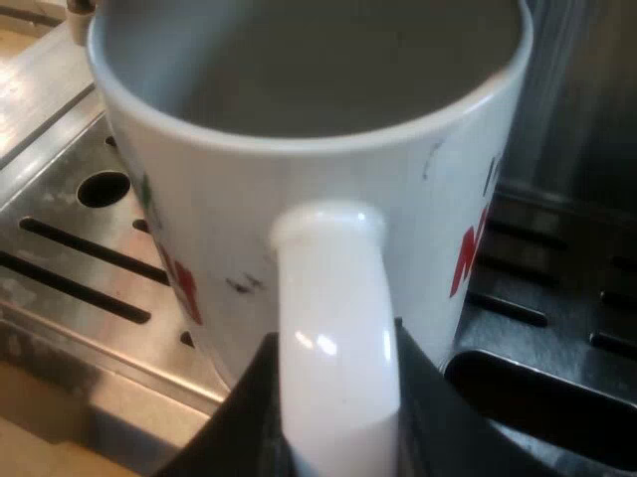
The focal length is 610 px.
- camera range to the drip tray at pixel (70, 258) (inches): 8.1
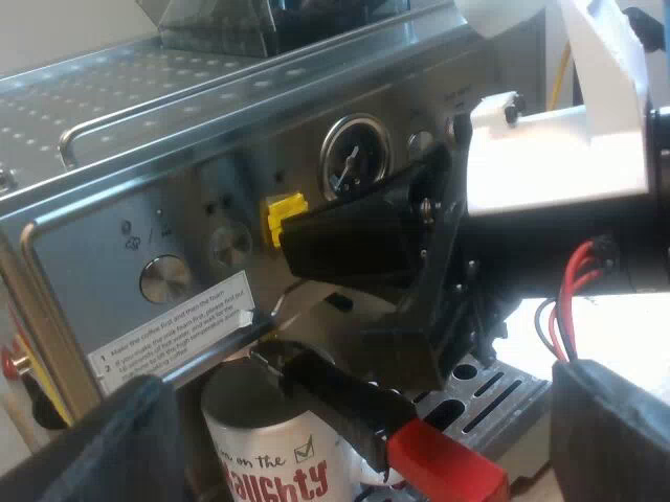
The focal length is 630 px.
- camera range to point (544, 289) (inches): 8.7
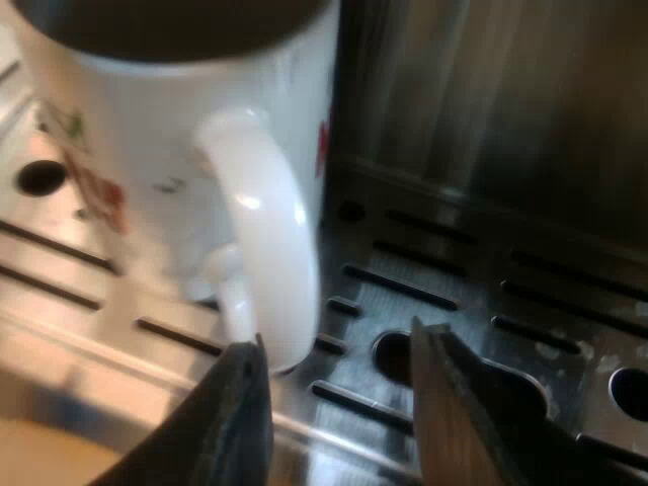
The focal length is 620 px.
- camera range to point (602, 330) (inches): 8.5
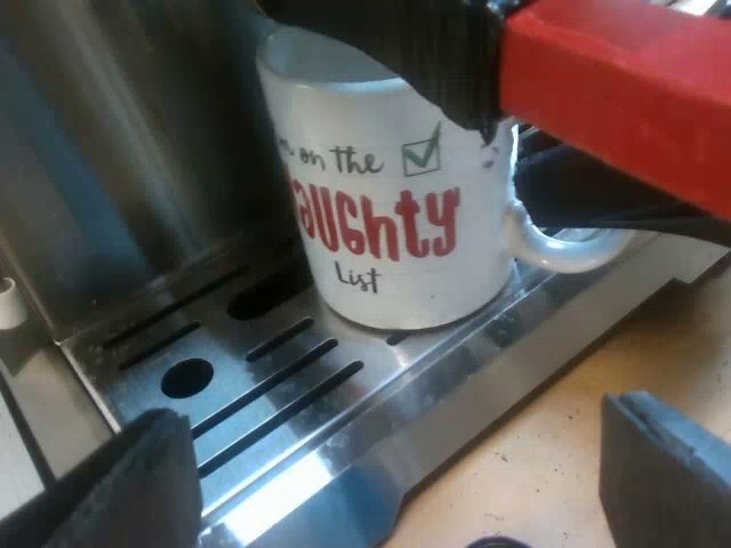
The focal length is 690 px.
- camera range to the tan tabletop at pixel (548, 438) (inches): 10.5
